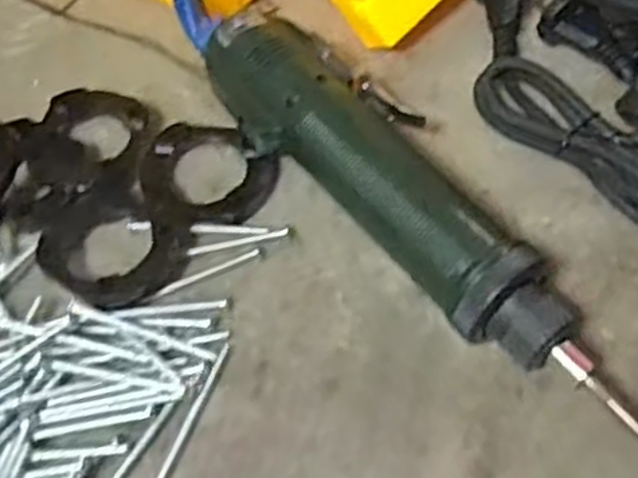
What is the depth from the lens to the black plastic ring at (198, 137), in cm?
39.1
